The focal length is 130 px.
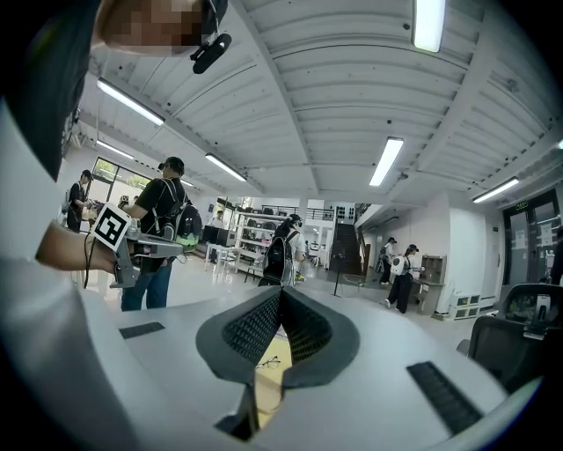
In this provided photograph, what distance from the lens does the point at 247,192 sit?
4.522 metres

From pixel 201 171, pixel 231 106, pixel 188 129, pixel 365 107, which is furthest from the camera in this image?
pixel 201 171

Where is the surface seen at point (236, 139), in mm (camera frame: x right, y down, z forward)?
(-893, -1557, 2257)

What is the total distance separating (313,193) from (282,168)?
1.344 meters

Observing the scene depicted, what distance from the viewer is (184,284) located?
2206mm

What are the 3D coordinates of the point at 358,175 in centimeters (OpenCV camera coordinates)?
(170.8, -102.2, 270.7)

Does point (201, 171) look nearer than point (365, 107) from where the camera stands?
No

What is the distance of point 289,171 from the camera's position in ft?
10.446

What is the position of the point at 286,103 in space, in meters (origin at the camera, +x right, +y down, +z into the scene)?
(0.040, -1.339, 1.237)

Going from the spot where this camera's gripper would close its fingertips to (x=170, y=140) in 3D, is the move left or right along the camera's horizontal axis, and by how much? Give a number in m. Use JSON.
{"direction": "left", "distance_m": 2.595}

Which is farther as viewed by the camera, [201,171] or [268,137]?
[201,171]

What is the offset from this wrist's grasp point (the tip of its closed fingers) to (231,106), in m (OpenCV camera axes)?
(-0.722, -1.692, 1.387)

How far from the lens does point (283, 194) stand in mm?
4313

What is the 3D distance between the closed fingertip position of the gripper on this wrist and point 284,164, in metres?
3.119

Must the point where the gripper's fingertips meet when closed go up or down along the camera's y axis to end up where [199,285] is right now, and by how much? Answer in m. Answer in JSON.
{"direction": "down", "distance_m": 1.282}

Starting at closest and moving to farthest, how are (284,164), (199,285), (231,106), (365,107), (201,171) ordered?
(365,107)
(231,106)
(199,285)
(284,164)
(201,171)

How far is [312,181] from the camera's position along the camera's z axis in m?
3.075

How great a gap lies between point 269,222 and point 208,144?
256.4 cm

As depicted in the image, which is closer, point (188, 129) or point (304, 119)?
point (304, 119)

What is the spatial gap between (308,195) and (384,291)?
3.468 metres

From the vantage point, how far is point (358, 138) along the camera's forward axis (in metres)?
1.709

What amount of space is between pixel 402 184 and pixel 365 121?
1.793 meters

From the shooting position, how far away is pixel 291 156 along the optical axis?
2.580m

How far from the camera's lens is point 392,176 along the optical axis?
2.322 m

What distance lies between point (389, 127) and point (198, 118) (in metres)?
2.934

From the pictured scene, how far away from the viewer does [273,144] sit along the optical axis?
2303 mm

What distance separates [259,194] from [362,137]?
11.484ft
